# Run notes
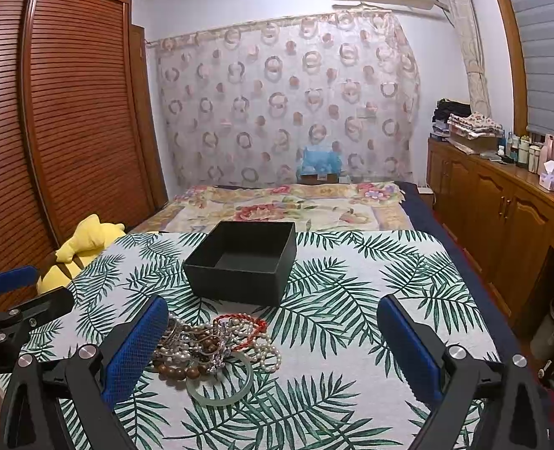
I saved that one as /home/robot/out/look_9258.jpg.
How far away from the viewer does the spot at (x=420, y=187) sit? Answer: 203 cm.
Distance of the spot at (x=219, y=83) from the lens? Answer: 197 cm.
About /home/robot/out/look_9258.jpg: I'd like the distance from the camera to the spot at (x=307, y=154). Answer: 215 cm.
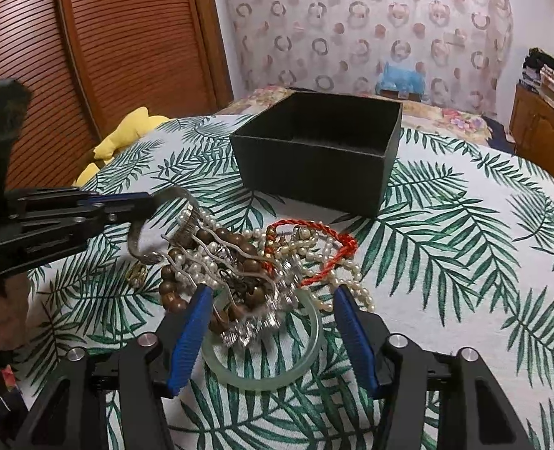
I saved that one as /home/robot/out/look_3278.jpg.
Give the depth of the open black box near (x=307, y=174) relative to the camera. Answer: 19 cm.
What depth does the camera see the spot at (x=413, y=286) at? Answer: 15 cm.
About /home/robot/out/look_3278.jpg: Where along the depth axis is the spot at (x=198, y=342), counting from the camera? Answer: 9 cm.
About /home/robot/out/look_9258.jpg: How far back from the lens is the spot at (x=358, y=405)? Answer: 18 cm.
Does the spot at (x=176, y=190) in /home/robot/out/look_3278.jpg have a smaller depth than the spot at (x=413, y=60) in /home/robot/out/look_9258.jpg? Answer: Yes.
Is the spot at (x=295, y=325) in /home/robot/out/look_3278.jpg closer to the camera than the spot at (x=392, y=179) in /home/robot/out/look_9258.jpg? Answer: Yes.
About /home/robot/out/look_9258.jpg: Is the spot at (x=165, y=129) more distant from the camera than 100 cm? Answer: Yes.
